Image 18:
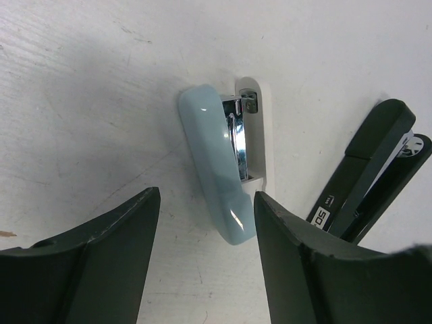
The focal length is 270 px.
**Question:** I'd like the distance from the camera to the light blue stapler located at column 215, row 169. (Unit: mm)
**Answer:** 151 mm.

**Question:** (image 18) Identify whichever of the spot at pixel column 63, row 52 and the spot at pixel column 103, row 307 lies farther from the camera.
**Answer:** The spot at pixel column 63, row 52.

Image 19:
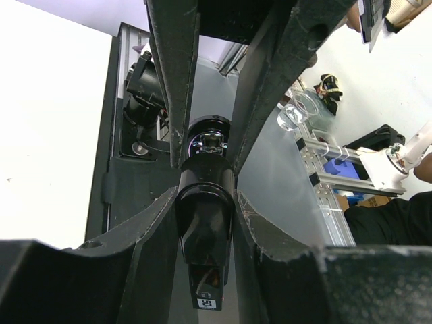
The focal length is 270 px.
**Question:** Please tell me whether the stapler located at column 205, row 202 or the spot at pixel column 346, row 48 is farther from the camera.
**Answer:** The spot at pixel column 346, row 48.

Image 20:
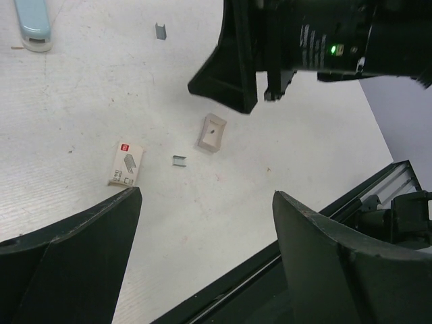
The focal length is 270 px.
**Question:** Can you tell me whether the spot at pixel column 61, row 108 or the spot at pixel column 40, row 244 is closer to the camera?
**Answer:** The spot at pixel column 40, row 244.

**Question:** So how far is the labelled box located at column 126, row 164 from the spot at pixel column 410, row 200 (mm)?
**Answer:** 439 mm.

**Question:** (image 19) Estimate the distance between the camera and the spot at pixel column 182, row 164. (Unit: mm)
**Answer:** 139 mm.

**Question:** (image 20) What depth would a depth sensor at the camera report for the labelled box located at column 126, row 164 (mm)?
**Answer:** 309 mm.

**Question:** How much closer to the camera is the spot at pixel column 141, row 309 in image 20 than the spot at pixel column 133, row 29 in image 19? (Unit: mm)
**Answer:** 396 mm.

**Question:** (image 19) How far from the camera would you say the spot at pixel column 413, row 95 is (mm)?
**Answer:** 2079 mm.

